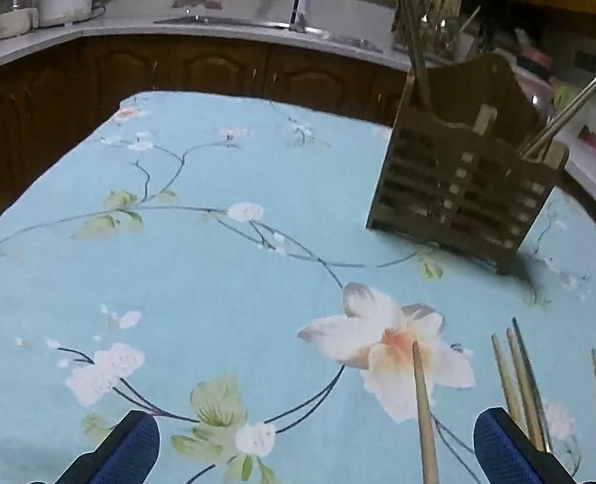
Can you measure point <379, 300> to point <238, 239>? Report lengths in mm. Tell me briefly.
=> Approximately 116mm.
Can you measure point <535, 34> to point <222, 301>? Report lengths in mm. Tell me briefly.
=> Approximately 2174mm.
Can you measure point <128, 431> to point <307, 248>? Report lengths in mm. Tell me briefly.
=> Approximately 222mm.
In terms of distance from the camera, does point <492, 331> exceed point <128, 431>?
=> Yes.
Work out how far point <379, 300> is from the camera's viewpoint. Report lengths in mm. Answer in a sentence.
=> Its depth is about 267mm.
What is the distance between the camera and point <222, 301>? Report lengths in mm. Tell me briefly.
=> Approximately 238mm.
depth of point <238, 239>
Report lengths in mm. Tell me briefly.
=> 294mm from the camera.
